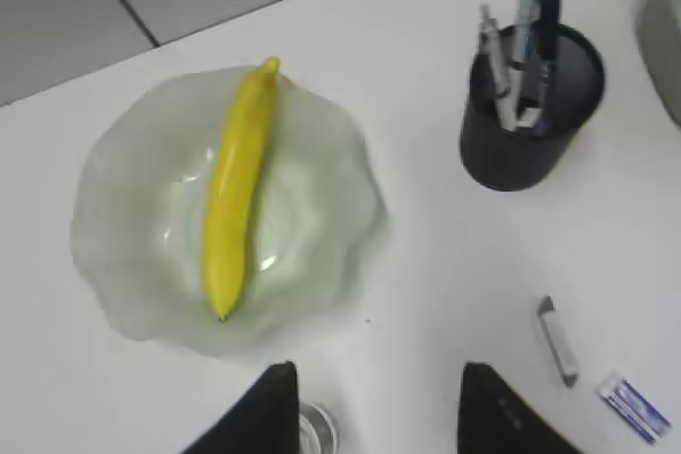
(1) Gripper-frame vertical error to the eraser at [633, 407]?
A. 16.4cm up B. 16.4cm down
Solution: B
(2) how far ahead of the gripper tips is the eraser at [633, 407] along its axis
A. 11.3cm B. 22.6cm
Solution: B
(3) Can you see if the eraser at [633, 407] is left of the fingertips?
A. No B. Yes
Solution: A
